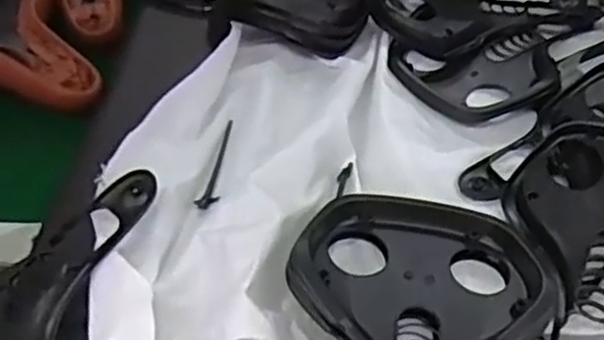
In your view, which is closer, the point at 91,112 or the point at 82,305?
the point at 82,305

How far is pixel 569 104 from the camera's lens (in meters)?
0.59

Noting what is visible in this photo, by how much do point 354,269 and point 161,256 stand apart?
141mm

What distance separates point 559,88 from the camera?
2.108ft

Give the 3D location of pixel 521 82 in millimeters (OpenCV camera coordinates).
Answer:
(216, -86, 677)

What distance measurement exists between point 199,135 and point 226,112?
1.57 inches

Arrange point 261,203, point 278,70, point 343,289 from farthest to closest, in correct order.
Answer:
point 278,70 > point 261,203 > point 343,289

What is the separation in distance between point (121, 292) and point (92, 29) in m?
0.37

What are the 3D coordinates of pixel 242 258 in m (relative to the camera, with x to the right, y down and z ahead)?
(-0.039, 0.060, 0.488)

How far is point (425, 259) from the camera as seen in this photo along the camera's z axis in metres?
0.52

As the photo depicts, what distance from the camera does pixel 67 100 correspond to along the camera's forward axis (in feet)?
2.25

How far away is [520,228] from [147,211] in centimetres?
28.7

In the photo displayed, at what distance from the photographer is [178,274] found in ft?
1.66

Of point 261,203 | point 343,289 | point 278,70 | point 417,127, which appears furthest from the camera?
point 278,70

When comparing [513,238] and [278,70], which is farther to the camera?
[278,70]

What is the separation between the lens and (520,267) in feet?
1.64

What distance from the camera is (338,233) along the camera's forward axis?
1.696ft

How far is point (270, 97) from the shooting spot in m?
0.68

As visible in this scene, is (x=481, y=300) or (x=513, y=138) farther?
(x=513, y=138)

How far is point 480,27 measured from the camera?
2.384 ft

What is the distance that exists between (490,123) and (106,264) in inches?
13.96

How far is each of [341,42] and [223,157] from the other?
0.18 metres

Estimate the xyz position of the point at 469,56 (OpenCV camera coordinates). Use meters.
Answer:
(0.173, -0.117, 0.714)
